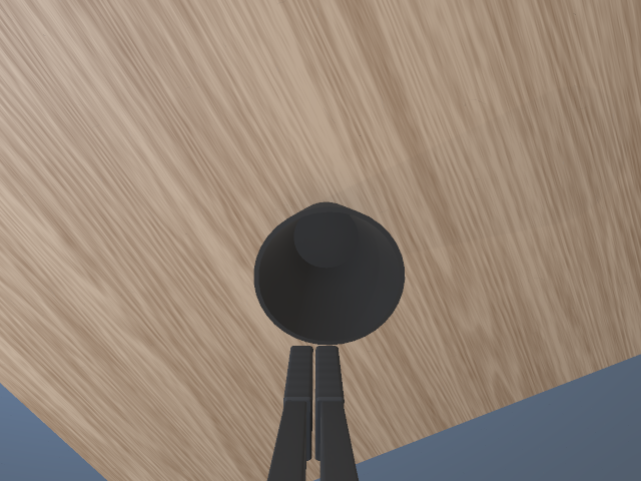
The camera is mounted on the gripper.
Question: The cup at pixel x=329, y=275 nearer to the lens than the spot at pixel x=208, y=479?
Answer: Yes

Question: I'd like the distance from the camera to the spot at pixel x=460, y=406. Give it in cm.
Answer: 32.0 centimetres

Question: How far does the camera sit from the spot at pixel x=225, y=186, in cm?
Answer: 24.6 centimetres

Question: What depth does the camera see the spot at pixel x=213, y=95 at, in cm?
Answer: 22.5 centimetres

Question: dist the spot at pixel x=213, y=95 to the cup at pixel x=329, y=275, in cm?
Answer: 17.2 centimetres

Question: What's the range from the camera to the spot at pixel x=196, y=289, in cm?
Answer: 27.6 centimetres

